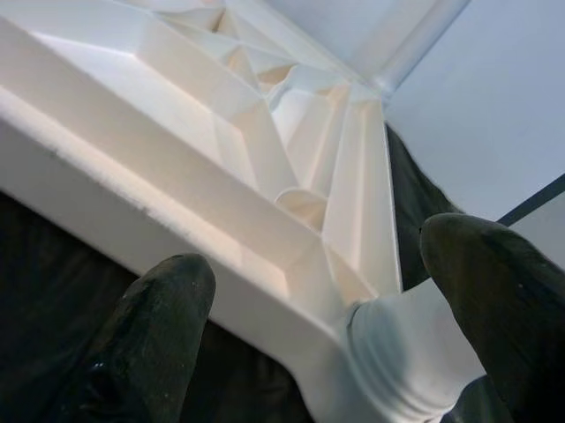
> Say whether the point at (501, 389) is located less than 5 inches from the camera that shot this.
[1] No
[2] Yes
2
> Say whether the point at (52, 236) is located less than 9 inches from the camera that shot this.
[1] No
[2] Yes
2
> Say whether the point at (71, 288) is located less than 2.1 inches from the camera that shot this.
[1] Yes
[2] No
2
> Say whether the point at (434, 244) is located less than 8 inches from the camera that shot this.
[1] Yes
[2] No
1
> Say whether the point at (33, 225) is located less than 2.6 inches from the camera that shot this.
[1] Yes
[2] No
2
